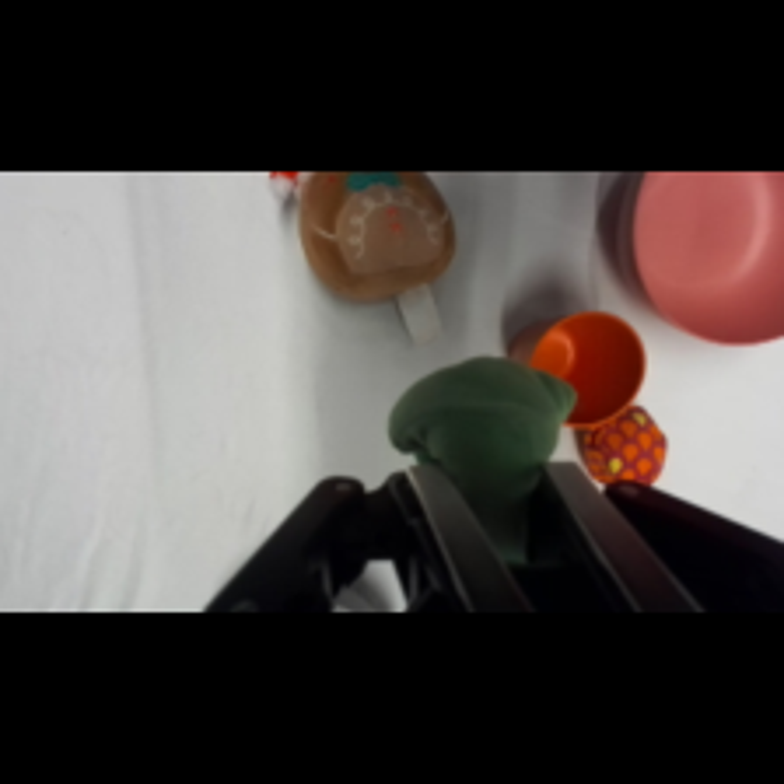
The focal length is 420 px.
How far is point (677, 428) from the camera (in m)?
0.377
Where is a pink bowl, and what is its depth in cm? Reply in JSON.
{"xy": [708, 246], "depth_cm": 34.1}
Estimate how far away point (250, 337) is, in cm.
35.0
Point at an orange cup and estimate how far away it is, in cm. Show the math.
Position in the image: (600, 355)
Edges: (565, 319), (622, 411)
Apparent size = sqrt((622 - 565)**2 + (411 - 319)**2) = 108 px
Physical size ~ 8.4 cm
Depth = focal length * physical size / apparent size = 420 * 8.4 / 108 = 32.7 cm
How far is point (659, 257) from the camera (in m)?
0.341
